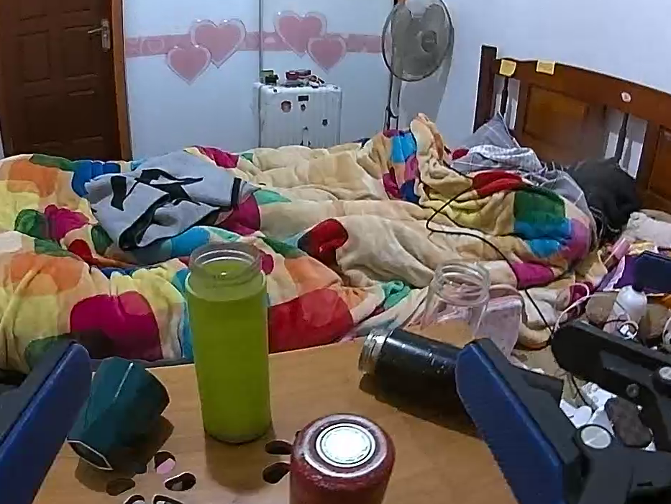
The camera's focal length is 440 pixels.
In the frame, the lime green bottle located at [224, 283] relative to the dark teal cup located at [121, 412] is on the right.
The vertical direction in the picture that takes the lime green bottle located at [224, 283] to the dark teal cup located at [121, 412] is down.
